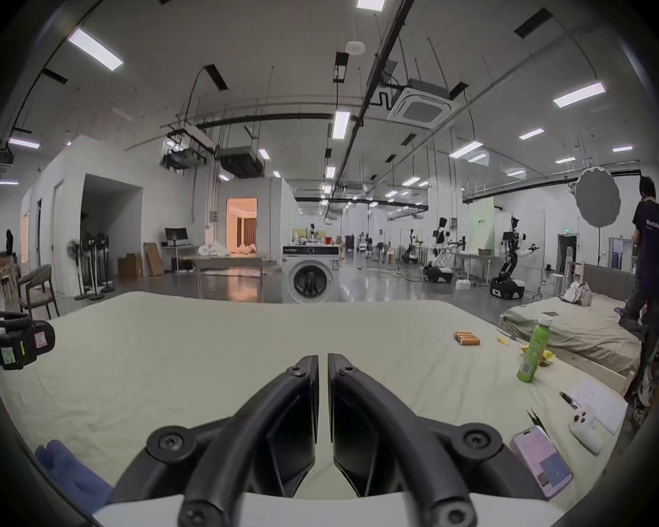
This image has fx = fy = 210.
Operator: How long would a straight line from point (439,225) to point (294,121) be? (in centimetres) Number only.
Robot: 587.9
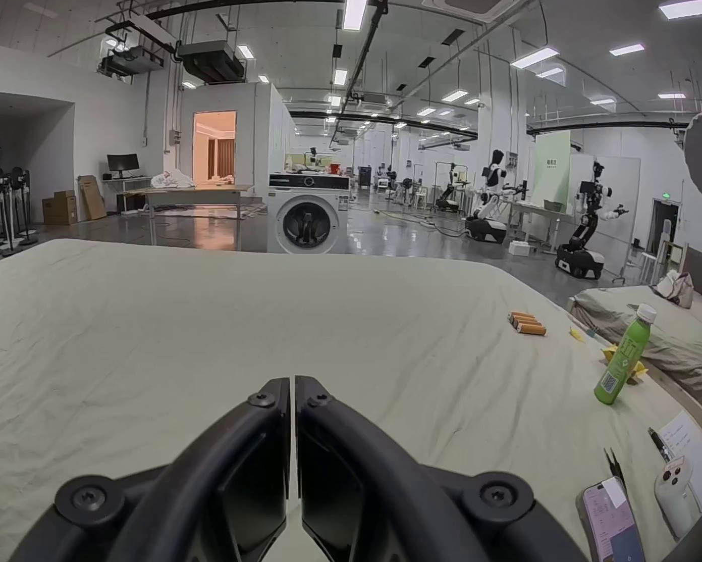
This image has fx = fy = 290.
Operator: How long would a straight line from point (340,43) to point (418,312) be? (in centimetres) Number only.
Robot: 917.3
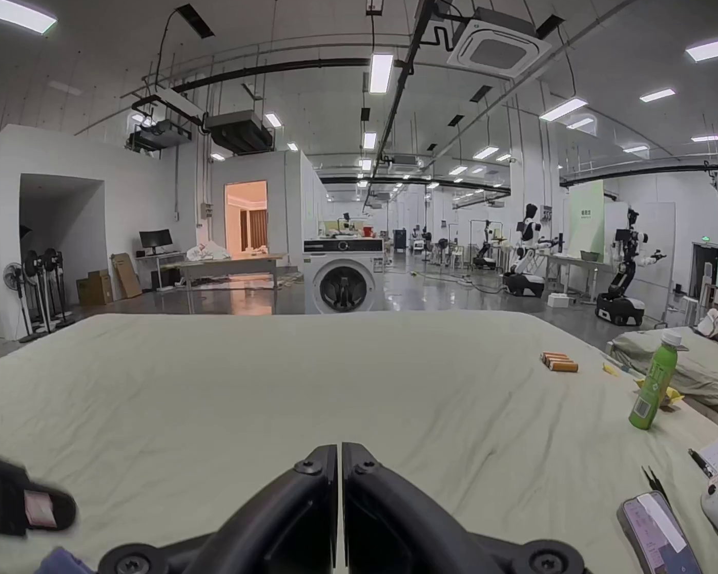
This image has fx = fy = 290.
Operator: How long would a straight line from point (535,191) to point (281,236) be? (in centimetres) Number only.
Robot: 616.3
